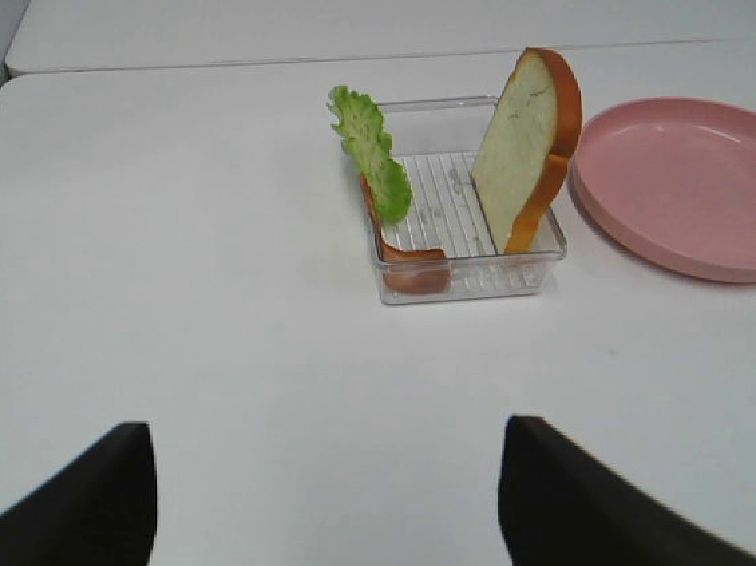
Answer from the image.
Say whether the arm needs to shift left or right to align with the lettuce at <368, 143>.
right
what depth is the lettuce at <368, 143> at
around 21.1 inches
